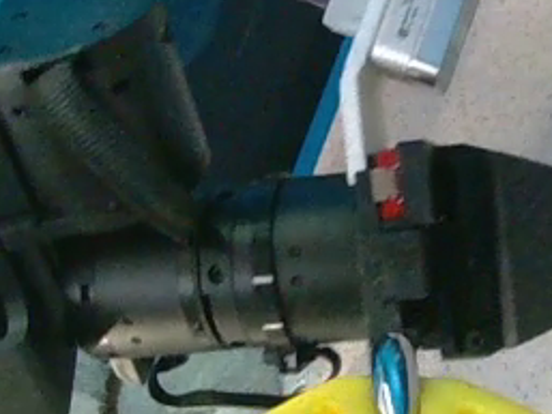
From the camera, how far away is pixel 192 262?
27.2 centimetres

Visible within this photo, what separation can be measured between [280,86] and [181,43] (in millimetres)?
104

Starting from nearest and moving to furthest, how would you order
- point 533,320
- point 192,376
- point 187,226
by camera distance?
point 533,320 → point 187,226 → point 192,376

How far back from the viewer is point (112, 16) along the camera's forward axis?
0.246 metres

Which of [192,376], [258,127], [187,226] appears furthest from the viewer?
[258,127]

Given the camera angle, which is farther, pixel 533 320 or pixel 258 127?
pixel 258 127

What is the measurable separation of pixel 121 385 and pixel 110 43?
0.417m

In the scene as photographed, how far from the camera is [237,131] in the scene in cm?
81.9

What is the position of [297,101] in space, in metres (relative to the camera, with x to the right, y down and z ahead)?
(0.022, -0.105, 0.836)

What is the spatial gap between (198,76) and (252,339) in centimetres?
55.2

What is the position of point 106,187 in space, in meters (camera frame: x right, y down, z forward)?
(-0.048, -0.006, 0.252)

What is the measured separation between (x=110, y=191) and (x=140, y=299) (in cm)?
4.1

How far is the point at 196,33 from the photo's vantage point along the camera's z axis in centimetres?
79.6

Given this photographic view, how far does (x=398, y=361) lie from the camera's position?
0.293ft

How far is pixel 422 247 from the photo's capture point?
23.3 centimetres

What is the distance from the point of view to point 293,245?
10.40 inches

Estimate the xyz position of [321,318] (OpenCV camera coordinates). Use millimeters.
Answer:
(15, 34, 266)

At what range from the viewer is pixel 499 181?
0.806ft

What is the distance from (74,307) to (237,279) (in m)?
0.055

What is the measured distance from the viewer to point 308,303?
0.264 meters

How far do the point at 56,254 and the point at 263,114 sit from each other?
55.4cm

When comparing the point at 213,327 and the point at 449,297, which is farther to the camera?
the point at 213,327
